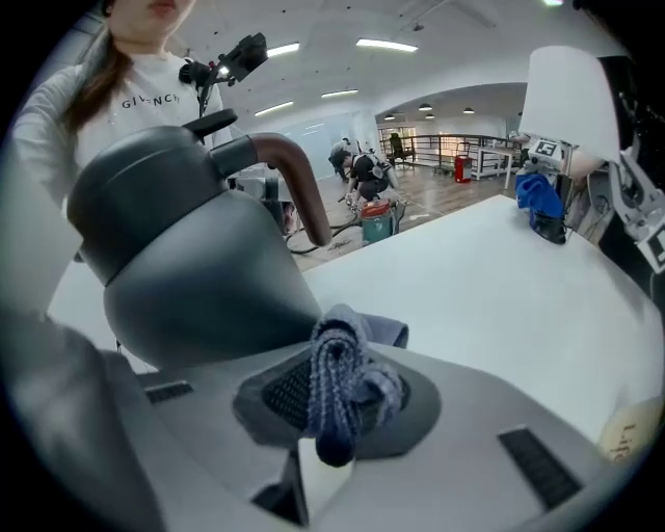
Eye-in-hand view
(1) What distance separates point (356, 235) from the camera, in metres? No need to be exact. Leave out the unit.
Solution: 1.9
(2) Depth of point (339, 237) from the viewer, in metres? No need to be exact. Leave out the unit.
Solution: 1.9
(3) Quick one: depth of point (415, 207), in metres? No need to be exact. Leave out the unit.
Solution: 2.2
